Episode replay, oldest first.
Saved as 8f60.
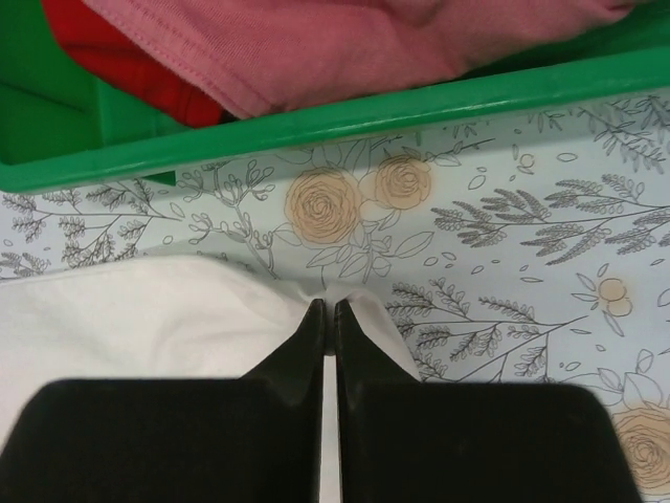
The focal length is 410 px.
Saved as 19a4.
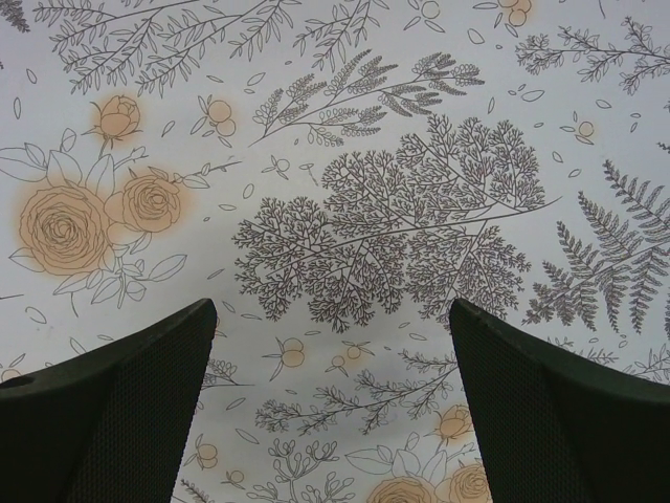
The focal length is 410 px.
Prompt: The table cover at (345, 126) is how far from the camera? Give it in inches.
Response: About 7.5 inches

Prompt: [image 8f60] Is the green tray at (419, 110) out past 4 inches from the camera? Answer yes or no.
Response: Yes

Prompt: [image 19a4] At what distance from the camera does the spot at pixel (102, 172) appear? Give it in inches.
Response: About 7.3 inches

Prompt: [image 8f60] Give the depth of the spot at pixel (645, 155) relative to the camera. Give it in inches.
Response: About 6.9 inches

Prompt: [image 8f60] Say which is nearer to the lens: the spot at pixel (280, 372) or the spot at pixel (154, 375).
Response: The spot at pixel (280, 372)

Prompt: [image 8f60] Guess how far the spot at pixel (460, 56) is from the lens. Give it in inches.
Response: About 6.1 inches

